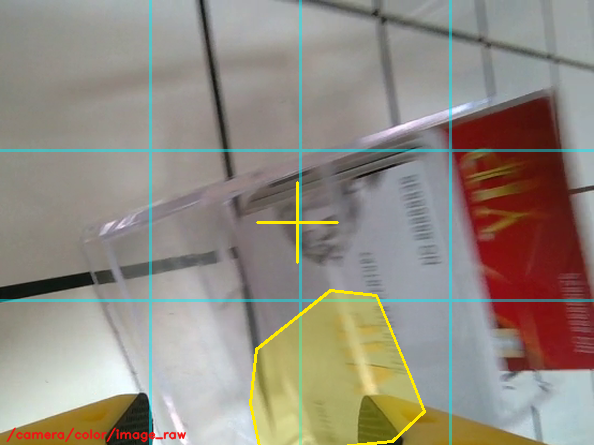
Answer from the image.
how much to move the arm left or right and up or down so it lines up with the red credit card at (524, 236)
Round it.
Before approaching the red credit card at (524, 236), the arm must first move 3 inches right and 1 inch up.
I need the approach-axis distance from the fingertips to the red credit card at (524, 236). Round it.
Moving straight along its axis, the tool tip reaches the level of the red credit card at (524, 236) after 2 inches.
